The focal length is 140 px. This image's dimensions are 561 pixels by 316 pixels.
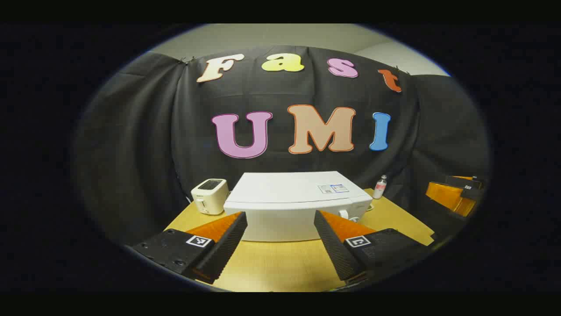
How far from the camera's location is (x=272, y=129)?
0.658 metres

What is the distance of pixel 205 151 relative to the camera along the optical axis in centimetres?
69.4

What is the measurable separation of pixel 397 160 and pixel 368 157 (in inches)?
7.99

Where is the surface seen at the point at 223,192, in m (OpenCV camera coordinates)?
(-0.281, 0.177, 0.634)

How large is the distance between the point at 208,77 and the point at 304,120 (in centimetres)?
62.5

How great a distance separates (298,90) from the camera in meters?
0.618

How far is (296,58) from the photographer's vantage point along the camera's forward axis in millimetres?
576

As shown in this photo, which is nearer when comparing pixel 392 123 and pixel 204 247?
pixel 204 247

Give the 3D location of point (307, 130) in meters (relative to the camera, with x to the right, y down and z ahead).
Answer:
(0.128, -0.162, 0.646)

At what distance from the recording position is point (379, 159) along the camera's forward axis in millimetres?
659

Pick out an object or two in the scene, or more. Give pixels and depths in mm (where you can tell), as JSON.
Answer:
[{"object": "toaster", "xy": [210, 195], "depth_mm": 521}, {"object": "table", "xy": [271, 267]}, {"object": "microwave oven", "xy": [298, 206], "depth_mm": 321}]

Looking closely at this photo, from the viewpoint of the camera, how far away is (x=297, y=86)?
613mm

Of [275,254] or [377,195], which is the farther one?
[377,195]

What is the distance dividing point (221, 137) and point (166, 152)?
35.9 cm

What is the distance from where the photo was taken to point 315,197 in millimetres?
361

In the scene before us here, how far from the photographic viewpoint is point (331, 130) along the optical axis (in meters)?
0.644

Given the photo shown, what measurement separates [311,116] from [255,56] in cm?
52.1

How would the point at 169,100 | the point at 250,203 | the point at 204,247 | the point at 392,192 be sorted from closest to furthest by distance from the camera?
the point at 204,247, the point at 250,203, the point at 169,100, the point at 392,192
